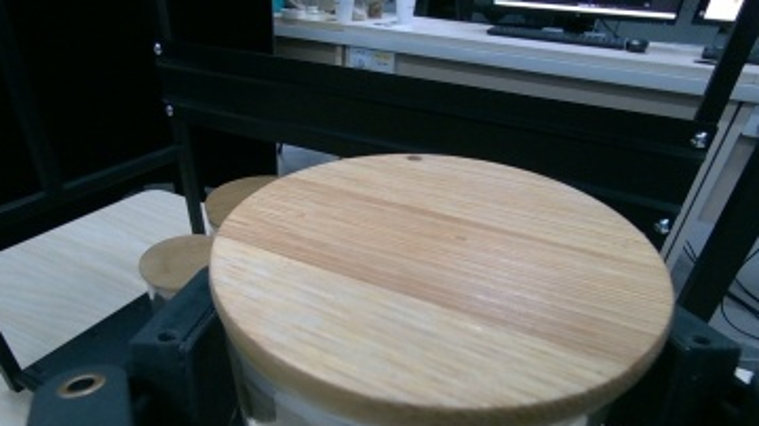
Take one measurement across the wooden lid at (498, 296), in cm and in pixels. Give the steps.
Real span ~ 6.4 cm
Edges: (213, 296), (671, 296)
Span in pixels = 671 - 213 = 458 px
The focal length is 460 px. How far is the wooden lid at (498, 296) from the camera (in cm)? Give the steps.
Distance = focal length * real span / span in pixels = 460 * 6.4 / 458 = 6.4 cm
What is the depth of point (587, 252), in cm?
7.2
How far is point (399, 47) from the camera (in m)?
1.548
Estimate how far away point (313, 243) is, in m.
0.072
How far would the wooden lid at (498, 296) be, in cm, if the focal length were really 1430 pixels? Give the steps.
Distance = focal length * real span / span in pixels = 1430 * 6.4 / 458 = 20.0 cm
